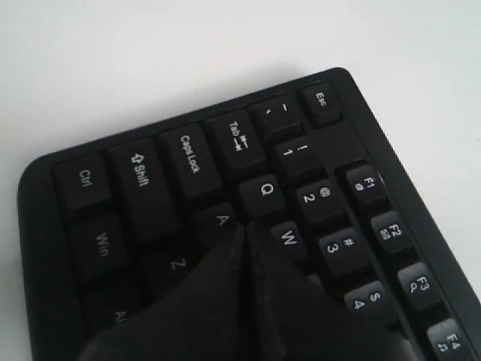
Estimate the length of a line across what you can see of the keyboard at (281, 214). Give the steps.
Real size ≈ 14.8 cm
Opposite edges: (19, 214), (429, 214)
Size in pixels = 429 − 19 = 410 px
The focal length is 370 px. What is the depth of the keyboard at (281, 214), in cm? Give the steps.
Depth = focal length × real size ÷ size in pixels = 370 × 14.8 ÷ 410 = 13.4 cm
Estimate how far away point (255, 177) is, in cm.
13.7
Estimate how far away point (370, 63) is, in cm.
18.6
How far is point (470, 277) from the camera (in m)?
0.150
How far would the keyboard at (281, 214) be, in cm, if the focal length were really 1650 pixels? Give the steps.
Depth = focal length × real size ÷ size in pixels = 1650 × 14.8 ÷ 410 = 59.6 cm
